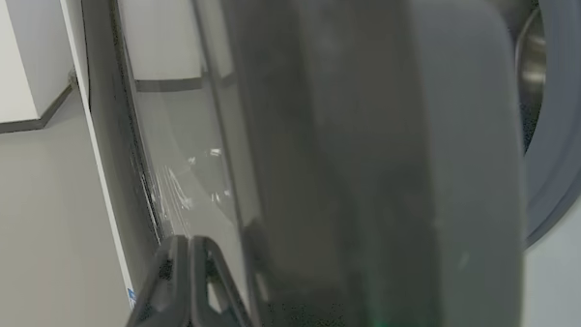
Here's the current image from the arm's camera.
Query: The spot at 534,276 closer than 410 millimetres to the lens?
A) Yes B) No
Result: A) Yes
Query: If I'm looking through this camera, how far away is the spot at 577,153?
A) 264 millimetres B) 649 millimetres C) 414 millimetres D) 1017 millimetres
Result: A) 264 millimetres
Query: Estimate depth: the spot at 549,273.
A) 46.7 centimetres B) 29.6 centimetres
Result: B) 29.6 centimetres
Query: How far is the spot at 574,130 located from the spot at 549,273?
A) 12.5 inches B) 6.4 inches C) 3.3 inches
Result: C) 3.3 inches
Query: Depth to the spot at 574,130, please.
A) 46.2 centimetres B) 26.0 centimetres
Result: B) 26.0 centimetres
